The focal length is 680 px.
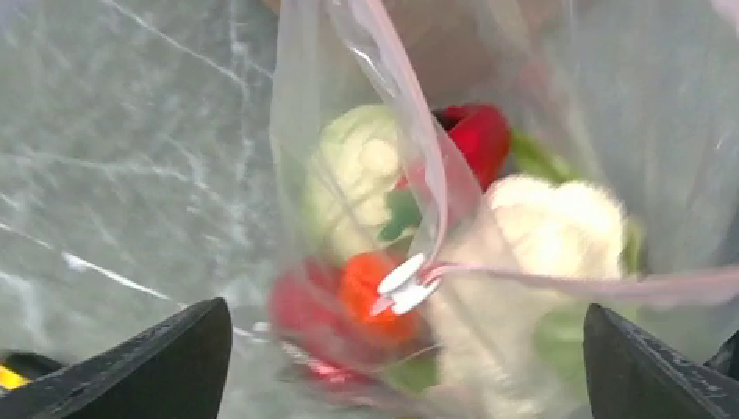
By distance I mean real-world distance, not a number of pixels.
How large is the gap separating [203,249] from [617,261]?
32.2 centimetres

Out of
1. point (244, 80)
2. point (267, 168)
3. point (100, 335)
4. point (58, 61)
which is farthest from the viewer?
point (58, 61)

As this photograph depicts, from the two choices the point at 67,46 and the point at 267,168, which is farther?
the point at 67,46

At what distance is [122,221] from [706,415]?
19.87 inches

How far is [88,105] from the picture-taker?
2.031ft

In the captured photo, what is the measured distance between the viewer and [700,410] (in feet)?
0.271

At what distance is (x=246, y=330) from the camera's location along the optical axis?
45.2 cm

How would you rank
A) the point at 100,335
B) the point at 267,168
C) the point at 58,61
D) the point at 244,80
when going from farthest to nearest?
the point at 58,61 > the point at 244,80 > the point at 267,168 > the point at 100,335

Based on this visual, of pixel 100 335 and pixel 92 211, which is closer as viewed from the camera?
pixel 100 335

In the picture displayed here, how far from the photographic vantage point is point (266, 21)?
63.7 centimetres

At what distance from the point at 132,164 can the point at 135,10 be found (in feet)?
0.668

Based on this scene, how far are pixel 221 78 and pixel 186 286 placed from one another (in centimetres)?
20.6

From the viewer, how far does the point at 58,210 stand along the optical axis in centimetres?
55.2

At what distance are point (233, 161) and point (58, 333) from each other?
175 mm

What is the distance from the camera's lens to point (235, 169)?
1.765ft

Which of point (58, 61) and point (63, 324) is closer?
point (63, 324)

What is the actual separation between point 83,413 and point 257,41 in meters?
0.566

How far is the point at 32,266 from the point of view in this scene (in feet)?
1.718

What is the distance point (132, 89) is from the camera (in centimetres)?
62.0

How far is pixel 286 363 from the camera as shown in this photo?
0.431 meters

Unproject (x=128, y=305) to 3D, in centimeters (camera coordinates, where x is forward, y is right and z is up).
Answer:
(48.4, -16.6, -6.7)

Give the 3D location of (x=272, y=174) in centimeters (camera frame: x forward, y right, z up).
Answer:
(52.7, -7.2, 2.6)

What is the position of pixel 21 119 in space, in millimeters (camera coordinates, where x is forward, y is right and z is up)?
(626, -304, 78)
